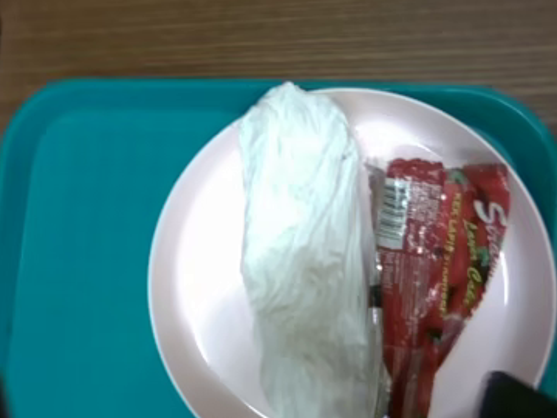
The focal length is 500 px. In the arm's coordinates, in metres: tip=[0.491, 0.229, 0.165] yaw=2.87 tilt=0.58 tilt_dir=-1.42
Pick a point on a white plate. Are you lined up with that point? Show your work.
White plate: at (198, 293)
Going straight down, the gripper lands at: (320, 319)
Gap right in the picture ≈ -0.063 m
Gap up in the picture ≈ 0.009 m
Picture right, in the arm's axes = (cos(yaw), sin(yaw)) = (cos(2.87), sin(2.87)) = (-0.963, 0.268)
Picture up, in the arm's axes = (-sin(yaw), cos(yaw)) = (-0.268, -0.963)
Move = gap right * picture right + gap up * picture up = -0.063 * (-0.963, 0.268) + 0.009 * (-0.268, -0.963) = (0.058, -0.026) m
Target = tip + move = (0.491, 0.229) + (0.058, -0.026) = (0.549, 0.203) m
Length of the move = sqrt(0.058^2 + (-0.026)^2) = 0.064 m
Lined up (within 0.02 m)? 0.064 >= 0.02, so no
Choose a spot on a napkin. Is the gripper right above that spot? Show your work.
Napkin: at (302, 293)
Going straight down, the gripper lands at: (320, 319)
Gap right in the picture ≈ -0.008 m
Gap up in the picture ≈ 0.011 m
Picture right, in the arm's axes = (cos(yaw), sin(yaw)) = (cos(2.87), sin(2.87)) = (-0.963, 0.268)
Picture up, in the arm's axes = (-sin(yaw), cos(yaw)) = (-0.268, -0.963)
Move = gap right * picture right + gap up * picture up = -0.008 * (-0.963, 0.268) + 0.011 * (-0.268, -0.963) = (0.005, -0.013) m
Target = tip + move = (0.491, 0.229) + (0.005, -0.013) = (0.496, 0.216) m
Length of the move = sqrt(0.005^2 + (-0.013)^2) = 0.014 m
Lined up (within 0.02 m)? 0.014 < 0.02, so yes
